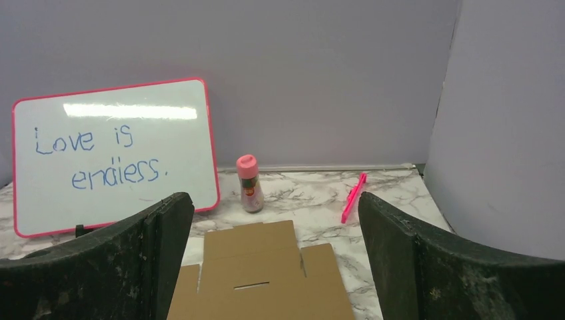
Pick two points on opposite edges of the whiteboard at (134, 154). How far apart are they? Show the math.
Real size ≈ 41.8 cm
Endpoints: (13, 169), (213, 145)
Size in the image = √((213 − 13)² + (169 − 145)²) = 201 px
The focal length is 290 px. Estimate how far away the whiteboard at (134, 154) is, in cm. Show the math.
Distance from the camera = focal length × real size ÷ size in the image = 290 × 41.8 ÷ 201 = 60.3 cm
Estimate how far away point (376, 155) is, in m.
0.76
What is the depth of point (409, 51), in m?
0.61
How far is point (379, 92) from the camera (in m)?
0.67
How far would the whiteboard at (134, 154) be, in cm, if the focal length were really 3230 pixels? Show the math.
Distance from the camera = focal length × real size ÷ size in the image = 3230 × 41.8 ÷ 201 = 671.7 cm
